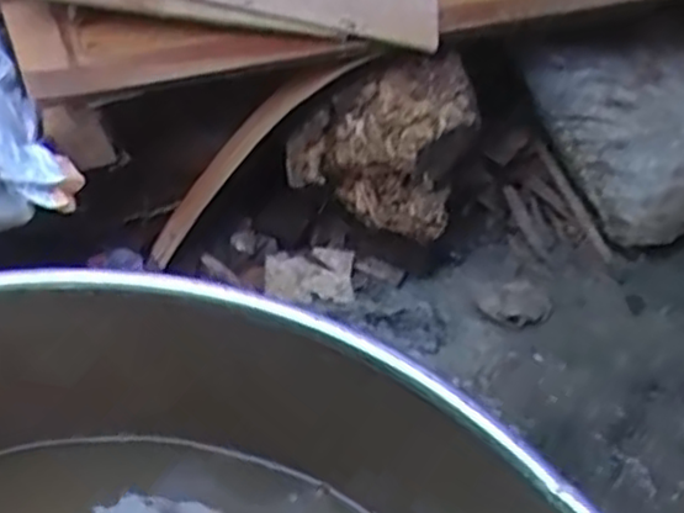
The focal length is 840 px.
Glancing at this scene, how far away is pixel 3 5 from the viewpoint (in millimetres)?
1281

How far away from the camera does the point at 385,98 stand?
138.5 cm

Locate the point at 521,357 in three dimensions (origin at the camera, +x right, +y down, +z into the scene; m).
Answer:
(0.320, 0.179, 1.510)

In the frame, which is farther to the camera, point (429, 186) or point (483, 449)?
point (429, 186)

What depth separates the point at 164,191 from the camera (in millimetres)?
1492

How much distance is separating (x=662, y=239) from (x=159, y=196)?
3.154ft

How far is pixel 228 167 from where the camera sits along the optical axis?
147.5 centimetres

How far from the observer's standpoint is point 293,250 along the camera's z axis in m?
1.602

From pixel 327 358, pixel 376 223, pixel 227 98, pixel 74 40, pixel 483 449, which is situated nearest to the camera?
pixel 483 449

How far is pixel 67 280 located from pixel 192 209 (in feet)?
3.103

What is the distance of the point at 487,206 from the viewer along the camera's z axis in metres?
1.683

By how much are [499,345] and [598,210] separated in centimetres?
36.2

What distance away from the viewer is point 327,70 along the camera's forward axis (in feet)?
4.386

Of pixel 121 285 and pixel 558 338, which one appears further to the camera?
pixel 558 338

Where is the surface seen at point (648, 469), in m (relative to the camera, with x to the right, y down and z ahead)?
(0.510, 0.353, 1.415)

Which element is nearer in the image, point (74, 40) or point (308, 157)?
point (74, 40)

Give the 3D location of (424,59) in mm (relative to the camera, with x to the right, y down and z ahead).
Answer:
(127, -303, 1304)

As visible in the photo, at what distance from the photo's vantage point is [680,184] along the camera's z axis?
5.376 feet

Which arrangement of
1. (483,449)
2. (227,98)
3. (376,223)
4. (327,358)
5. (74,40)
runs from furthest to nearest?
1. (376,223)
2. (227,98)
3. (74,40)
4. (327,358)
5. (483,449)

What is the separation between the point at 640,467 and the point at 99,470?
102.6 cm

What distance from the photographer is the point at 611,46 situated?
4.633ft

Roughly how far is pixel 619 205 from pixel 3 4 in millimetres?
1155

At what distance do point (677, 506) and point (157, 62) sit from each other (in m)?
1.086
